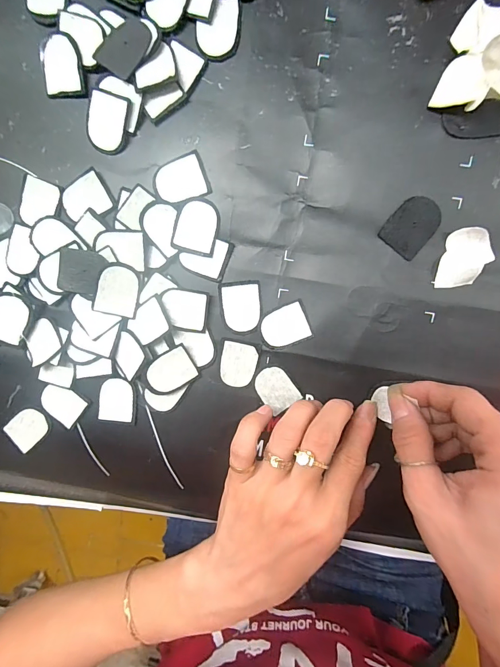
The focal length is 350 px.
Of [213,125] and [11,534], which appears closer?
[213,125]

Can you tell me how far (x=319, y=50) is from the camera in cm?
20.8

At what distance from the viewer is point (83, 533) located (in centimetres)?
106.0

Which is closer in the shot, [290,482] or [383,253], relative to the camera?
[290,482]

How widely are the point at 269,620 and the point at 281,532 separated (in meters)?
0.136

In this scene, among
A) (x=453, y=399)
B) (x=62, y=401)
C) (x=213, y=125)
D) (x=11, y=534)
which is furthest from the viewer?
(x=11, y=534)

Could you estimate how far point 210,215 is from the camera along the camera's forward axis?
8.64 inches

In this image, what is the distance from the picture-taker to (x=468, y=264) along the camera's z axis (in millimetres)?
214

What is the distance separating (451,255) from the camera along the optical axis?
216 millimetres

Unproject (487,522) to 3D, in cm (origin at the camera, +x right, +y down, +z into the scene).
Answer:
(11.1, 8.8, 16.1)

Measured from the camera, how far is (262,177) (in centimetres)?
21.8

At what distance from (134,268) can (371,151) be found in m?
0.164

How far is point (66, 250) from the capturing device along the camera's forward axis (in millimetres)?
220

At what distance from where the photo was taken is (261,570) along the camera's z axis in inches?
7.79

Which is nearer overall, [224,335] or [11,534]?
[224,335]

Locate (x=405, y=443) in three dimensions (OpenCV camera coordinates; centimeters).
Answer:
(8.9, 6.3, 19.7)

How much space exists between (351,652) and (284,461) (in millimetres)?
161

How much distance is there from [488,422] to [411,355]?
0.062m

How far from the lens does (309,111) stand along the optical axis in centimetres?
21.1

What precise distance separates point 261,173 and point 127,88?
0.093 meters

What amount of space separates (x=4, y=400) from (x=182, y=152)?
0.211 m

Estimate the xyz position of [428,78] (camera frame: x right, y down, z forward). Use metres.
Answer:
(0.104, -0.149, 0.202)

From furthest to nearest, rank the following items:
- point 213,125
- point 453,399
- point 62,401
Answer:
point 62,401 → point 213,125 → point 453,399
